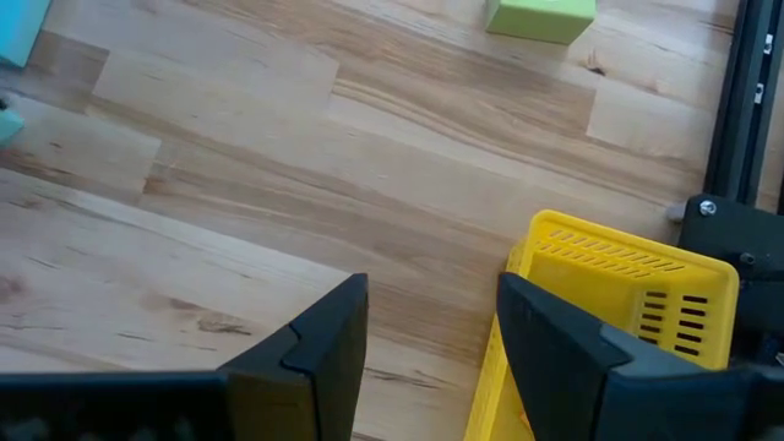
How far must I push the gripper forward so the fingertips line up with the teal block at (x=15, y=55)?
a. 229 mm b. 110 mm c. 76 mm d. 159 mm

d.

Let me know the depth of the yellow bin at (x=659, y=289).
a. 241 mm b. 506 mm

a.

Is the green cube at (x=548, y=20) positioned less than 400 mm from the arm's fingertips?
a. Yes b. No

a.

Side offset from my fingertips to the teal block at (x=15, y=55)?
a. 241 mm to the left b. 241 mm to the right

a.

